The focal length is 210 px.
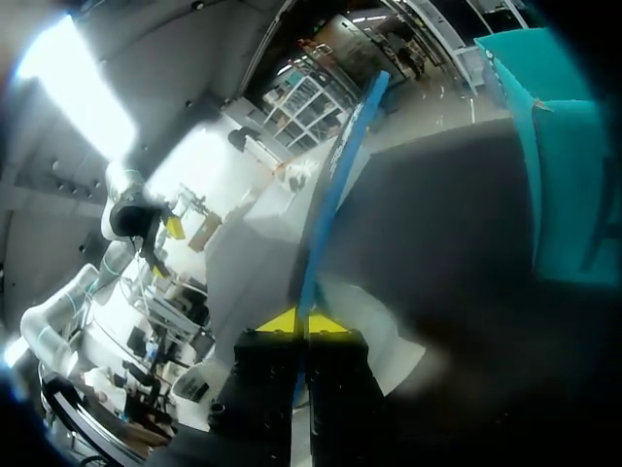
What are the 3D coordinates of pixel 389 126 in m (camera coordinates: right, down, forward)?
(1.299, -1.678, 2.649)

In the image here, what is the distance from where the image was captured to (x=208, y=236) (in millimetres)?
3900

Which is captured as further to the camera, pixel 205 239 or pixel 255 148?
pixel 255 148

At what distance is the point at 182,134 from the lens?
3.694 metres

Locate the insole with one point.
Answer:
(337,191)

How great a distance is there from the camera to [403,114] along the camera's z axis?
2542 millimetres

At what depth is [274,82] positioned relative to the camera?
13.166 feet

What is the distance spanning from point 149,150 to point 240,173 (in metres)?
2.350

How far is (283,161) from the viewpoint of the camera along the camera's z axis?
4.990m

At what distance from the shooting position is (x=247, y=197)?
4.593 metres

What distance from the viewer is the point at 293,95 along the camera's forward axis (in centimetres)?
318.8

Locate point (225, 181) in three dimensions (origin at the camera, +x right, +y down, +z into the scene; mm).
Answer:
(-1800, -1245, 4337)

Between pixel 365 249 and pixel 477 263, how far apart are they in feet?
0.576

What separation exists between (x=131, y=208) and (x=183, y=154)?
462.0 centimetres

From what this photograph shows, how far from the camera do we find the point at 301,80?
2.711 meters

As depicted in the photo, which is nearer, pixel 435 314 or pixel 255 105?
pixel 435 314

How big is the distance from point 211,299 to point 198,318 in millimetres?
1822

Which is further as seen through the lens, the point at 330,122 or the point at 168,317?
the point at 330,122
